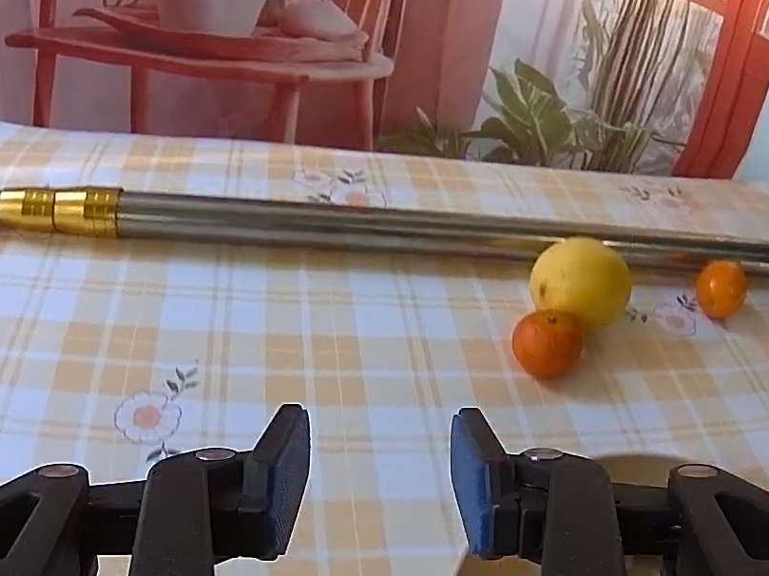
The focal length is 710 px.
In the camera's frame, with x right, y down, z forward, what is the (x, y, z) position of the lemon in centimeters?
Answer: (11.4, 1.4, 37.9)
